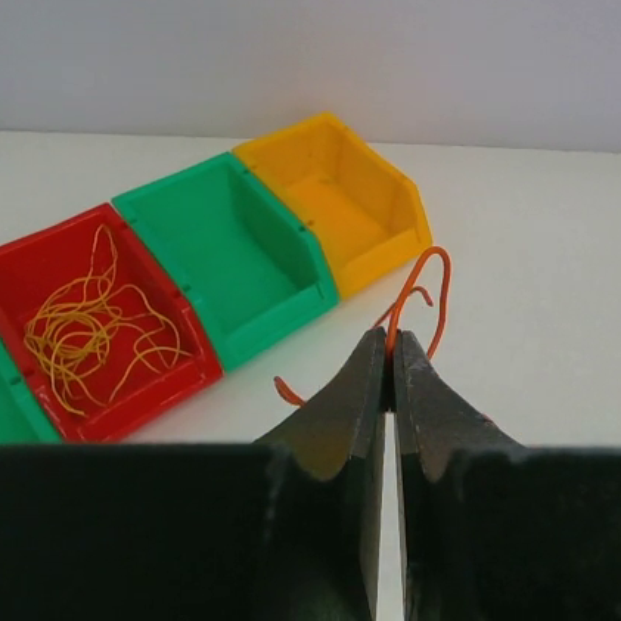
Compared with the right side of the image, does the left side show more or less of the red tray @ [14, 278]?
more
If you covered the left half of this photo with your hand, would most of the red tray @ [14, 278] still be visible?
no
